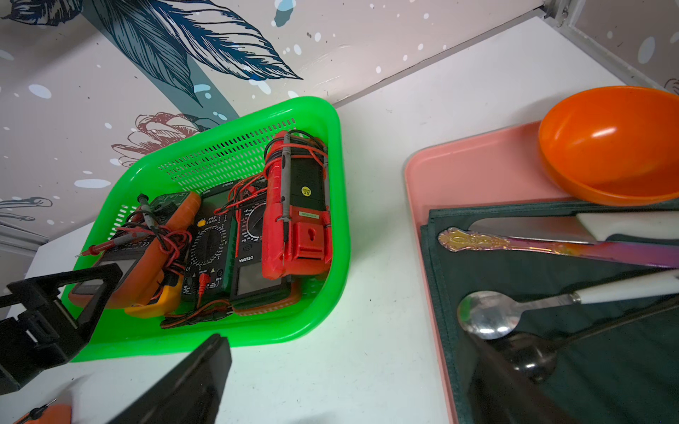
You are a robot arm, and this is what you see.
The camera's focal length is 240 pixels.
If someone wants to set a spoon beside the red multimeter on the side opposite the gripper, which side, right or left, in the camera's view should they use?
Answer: left
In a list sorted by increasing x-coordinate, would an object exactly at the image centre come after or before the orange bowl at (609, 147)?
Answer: before
